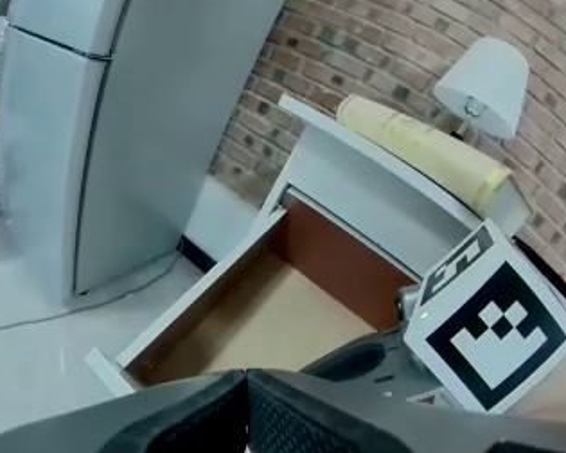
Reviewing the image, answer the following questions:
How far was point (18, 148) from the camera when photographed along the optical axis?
0.493m

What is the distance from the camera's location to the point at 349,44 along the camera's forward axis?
2.444 ft

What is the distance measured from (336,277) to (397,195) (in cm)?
16.0

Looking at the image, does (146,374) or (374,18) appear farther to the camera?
(374,18)

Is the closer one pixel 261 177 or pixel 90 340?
pixel 90 340

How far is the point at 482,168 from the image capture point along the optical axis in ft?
0.652

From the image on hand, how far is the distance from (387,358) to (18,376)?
794mm

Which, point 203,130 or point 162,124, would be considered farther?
point 203,130

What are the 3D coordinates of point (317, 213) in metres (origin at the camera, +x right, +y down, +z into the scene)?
(0.044, -0.017, 0.353)

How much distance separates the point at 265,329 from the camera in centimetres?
35.9

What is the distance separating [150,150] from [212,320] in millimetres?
489

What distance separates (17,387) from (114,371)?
0.626 meters

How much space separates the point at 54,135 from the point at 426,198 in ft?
2.105

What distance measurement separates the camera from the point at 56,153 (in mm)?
432

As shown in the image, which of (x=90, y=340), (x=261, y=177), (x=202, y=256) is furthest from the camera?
(x=202, y=256)

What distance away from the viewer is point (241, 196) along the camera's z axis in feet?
3.284

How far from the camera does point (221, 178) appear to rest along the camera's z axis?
1014mm

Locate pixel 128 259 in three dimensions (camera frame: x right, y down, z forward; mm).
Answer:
(-516, 109, 811)

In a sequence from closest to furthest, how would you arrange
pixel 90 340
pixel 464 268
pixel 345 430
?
pixel 345 430 < pixel 464 268 < pixel 90 340

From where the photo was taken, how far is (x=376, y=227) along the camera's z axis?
0.317 m

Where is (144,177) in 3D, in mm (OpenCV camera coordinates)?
(-366, -138, 661)

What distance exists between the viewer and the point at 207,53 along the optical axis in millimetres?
590

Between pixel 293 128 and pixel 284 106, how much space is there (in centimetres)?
63.7
